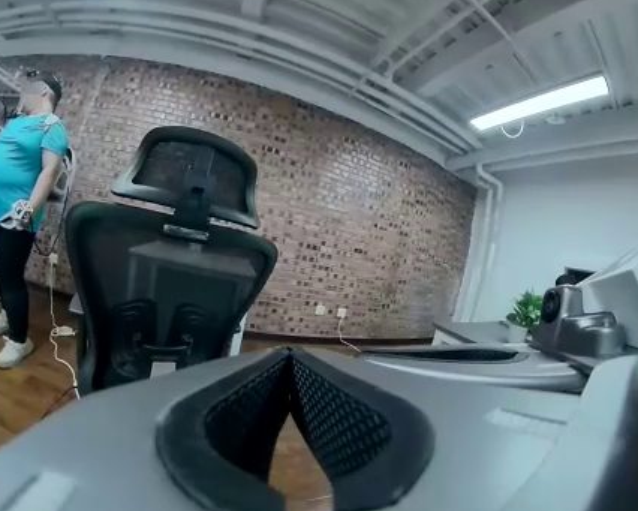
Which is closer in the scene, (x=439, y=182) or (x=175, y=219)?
(x=175, y=219)

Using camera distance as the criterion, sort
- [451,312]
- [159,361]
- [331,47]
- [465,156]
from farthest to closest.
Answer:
[451,312] → [465,156] → [331,47] → [159,361]

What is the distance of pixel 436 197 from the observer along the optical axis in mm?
2683

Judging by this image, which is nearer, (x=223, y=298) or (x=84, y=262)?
(x=84, y=262)

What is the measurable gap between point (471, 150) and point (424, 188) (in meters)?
0.760

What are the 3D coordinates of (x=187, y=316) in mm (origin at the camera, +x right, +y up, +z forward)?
(-353, -174, 547)

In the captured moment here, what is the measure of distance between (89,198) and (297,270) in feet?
6.546

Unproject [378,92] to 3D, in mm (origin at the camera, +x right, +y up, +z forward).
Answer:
(584, 1489, 1782)

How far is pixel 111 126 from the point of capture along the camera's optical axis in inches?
50.22

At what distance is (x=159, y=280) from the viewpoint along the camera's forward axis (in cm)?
46.0

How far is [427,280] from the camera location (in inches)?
108.98

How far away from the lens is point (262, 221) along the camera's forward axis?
1.922 metres

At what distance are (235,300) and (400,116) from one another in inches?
95.24

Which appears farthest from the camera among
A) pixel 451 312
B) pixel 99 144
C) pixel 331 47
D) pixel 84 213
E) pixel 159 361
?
pixel 451 312

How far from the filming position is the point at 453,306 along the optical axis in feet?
9.983

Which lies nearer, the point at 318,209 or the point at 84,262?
the point at 84,262

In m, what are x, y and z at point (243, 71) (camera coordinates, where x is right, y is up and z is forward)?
(-0.664, 1.724, 1.645)

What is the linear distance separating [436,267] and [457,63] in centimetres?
225.1

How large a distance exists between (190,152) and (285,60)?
1.867m

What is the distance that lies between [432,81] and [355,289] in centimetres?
214.2

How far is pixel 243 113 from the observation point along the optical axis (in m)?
1.720

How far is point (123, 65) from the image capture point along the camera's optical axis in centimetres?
118.7

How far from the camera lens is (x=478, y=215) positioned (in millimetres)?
2962
